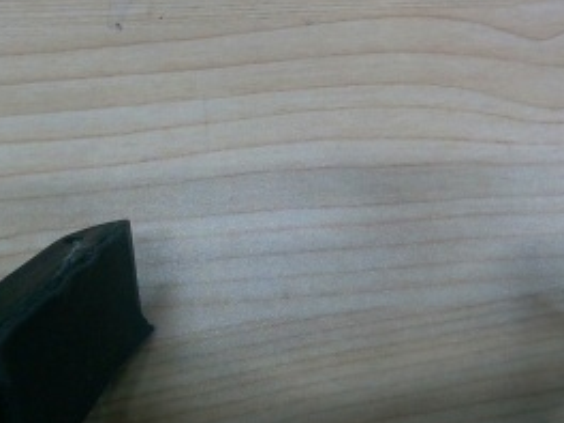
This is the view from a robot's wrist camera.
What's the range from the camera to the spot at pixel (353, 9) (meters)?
0.137 m

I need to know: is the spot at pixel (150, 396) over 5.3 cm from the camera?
yes

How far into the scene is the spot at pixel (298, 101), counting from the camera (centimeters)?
12.3 cm

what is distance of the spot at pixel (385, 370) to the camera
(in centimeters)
9.1 cm

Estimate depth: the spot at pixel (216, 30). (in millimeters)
136 mm

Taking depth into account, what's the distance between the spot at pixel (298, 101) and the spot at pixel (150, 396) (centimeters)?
7.8 cm

